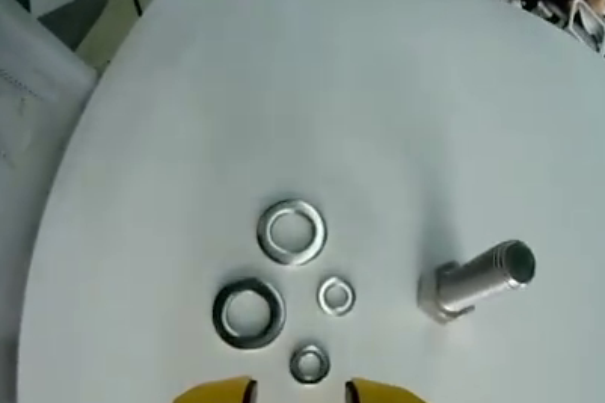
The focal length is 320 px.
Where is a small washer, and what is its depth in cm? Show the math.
Location: (332, 281)
Edge pixels: (321, 283), (349, 311)
Apparent size = √((349 − 321)² + (311 − 283)²) = 40 px
Physical size ≈ 2.0 cm
Depth = focal length × physical size ÷ apparent size = 320 × 2.0 ÷ 40 = 16.0 cm
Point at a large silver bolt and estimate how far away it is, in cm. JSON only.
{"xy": [450, 289], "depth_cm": 13.3}
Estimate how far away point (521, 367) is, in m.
0.141
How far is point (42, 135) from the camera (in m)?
0.186
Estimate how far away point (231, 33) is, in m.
0.225
